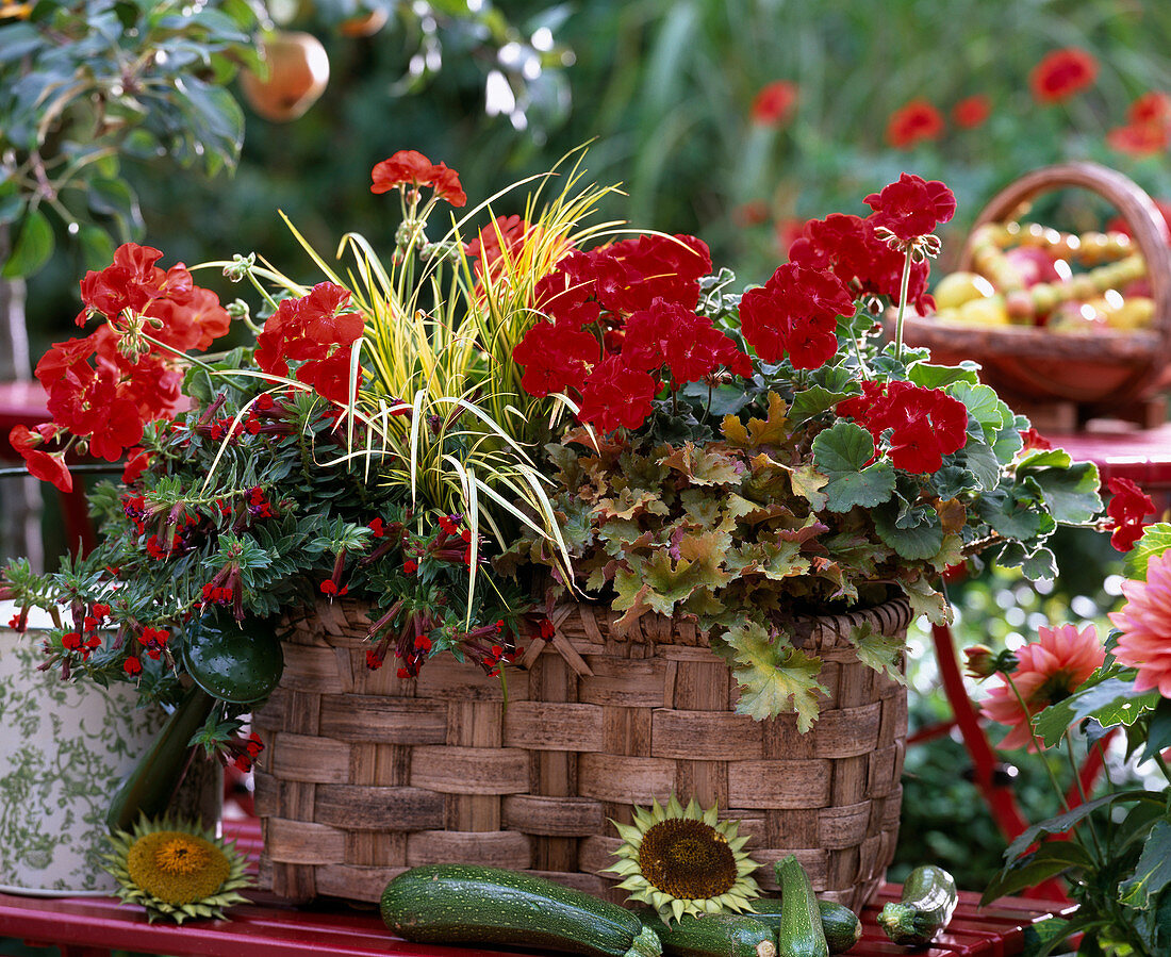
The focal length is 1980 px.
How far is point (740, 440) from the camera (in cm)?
130.1
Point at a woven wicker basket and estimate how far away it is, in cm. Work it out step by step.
Location: (566, 756)
Opposite edges: (258, 770), (900, 751)
Size in pixels = √((900 − 258)² + (770 − 751)²) = 642 px
Actual size ≈ 43.3 cm
Distance = focal length × actual size / size in pixels = 1980 × 43.3 / 642 = 133.5 cm
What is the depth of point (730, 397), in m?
1.337
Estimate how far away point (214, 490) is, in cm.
129.9
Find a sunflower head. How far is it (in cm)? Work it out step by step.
Location: (683, 861)
Opposite edges: (610, 823), (759, 888)
Size in pixels = √((759 − 610)² + (888 − 823)²) = 163 px
Actual size ≈ 10.7 cm
Distance = focal length × actual size / size in pixels = 1980 × 10.7 / 163 = 130.0 cm
